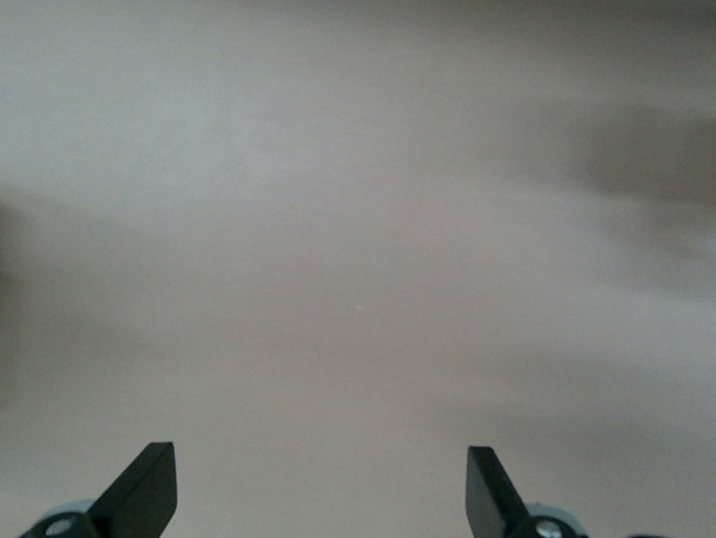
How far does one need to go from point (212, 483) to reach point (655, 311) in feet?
1.867

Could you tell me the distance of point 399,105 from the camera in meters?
0.558

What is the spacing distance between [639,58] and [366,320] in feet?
1.348

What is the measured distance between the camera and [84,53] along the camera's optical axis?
58.7 cm

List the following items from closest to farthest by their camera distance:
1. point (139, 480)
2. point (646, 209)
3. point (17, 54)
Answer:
point (139, 480)
point (646, 209)
point (17, 54)

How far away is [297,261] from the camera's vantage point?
585 millimetres

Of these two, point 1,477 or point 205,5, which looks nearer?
point 205,5

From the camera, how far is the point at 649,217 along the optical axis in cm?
54.2

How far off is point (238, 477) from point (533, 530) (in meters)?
0.586

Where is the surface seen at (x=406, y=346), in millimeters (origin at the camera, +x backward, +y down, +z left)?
(-582, 90, -56)

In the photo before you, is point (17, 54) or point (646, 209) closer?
point (646, 209)

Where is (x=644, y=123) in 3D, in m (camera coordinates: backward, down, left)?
(-0.534, -0.157, -0.309)

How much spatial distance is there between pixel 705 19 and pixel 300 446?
651mm

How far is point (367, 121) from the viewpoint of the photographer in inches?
22.15

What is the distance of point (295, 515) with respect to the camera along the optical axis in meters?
0.616

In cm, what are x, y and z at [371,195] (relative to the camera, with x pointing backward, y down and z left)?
(-57.0, -8.3, -1.5)

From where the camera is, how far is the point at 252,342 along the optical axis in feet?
1.968

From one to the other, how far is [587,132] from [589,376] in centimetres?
27.4

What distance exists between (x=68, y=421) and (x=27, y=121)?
1.245ft

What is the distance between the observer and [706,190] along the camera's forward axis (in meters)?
0.534

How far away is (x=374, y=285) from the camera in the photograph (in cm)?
57.9

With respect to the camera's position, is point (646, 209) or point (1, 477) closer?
point (646, 209)

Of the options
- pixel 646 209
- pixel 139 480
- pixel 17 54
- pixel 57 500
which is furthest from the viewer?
pixel 57 500
